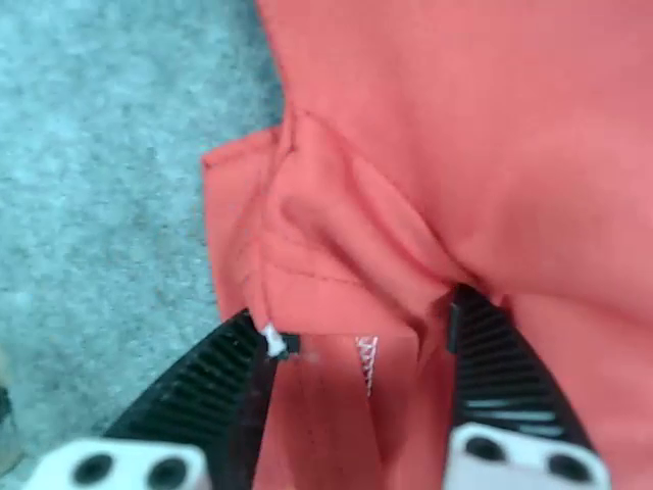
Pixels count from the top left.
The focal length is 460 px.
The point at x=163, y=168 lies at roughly 10.6 cm from the camera.
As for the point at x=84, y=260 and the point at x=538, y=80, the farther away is the point at x=84, y=260.
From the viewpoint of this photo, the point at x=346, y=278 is 11.2 cm away.
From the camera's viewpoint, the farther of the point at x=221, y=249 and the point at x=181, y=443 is the point at x=221, y=249.
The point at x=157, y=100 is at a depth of 9.9 cm.
